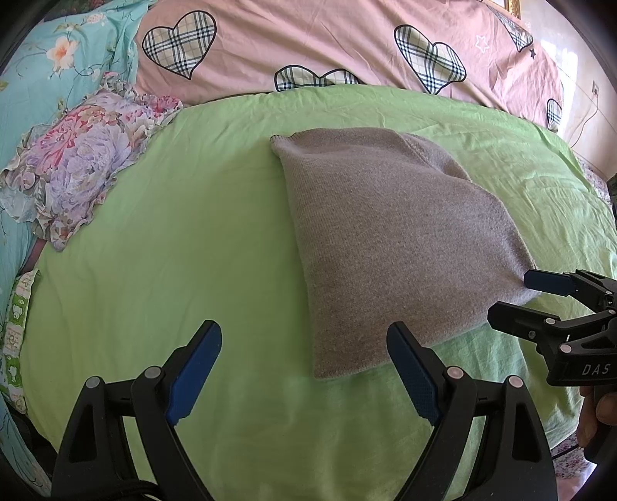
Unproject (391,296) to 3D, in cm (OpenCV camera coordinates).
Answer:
(5.8, 2.5, 14.9)

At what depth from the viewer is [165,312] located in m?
0.189

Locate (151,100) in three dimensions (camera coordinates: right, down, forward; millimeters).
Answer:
(-389, -407, 411)

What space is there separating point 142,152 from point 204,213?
11.82 inches

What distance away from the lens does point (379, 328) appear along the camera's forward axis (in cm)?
14.2

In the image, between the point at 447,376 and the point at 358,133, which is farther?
the point at 358,133

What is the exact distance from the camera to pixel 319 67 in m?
0.403

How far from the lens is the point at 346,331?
0.473 ft

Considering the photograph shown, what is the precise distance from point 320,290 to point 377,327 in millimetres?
46

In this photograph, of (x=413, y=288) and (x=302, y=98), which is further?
(x=302, y=98)

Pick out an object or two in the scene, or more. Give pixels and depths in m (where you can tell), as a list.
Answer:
- pink duvet [308, 42]
- floral ruffled cushion [77, 162]
- grey knit garment [390, 239]: 0.167 m
- green sheet [185, 246]: 0.234 m

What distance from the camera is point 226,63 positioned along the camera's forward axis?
1.235ft

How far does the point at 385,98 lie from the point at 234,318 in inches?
20.44

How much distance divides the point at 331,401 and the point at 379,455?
56mm

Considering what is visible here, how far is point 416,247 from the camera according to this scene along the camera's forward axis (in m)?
0.164

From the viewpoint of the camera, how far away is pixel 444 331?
0.454ft

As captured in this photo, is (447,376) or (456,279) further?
(456,279)

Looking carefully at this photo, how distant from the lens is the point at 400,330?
0.334 feet
